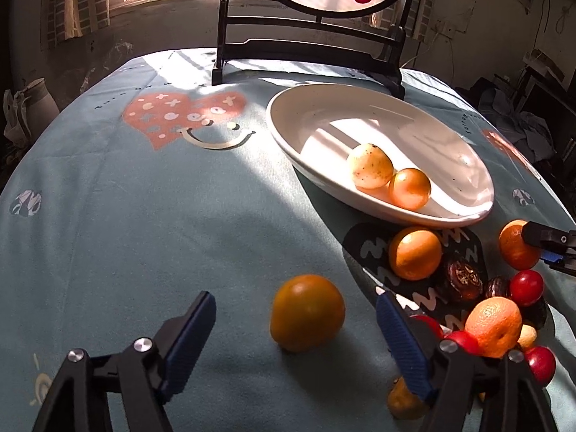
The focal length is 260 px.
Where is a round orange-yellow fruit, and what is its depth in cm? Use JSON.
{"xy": [308, 306], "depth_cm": 11.6}
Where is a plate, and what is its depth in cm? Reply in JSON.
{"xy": [317, 123], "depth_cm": 27.7}
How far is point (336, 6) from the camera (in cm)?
33.1
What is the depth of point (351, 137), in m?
0.27
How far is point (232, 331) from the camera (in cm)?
13.0
